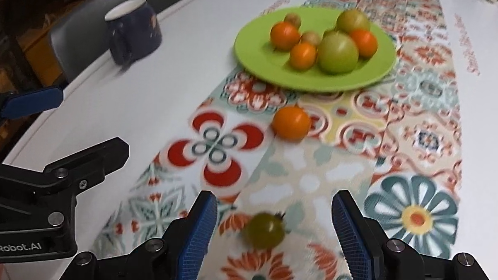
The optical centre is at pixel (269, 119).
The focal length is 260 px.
Question: If the camera's axes are x right, y down, z forward, what are the coordinates of the dark blue mug relative to the camera, in centimeters?
Answer: [-21.6, -14.6, 32.6]

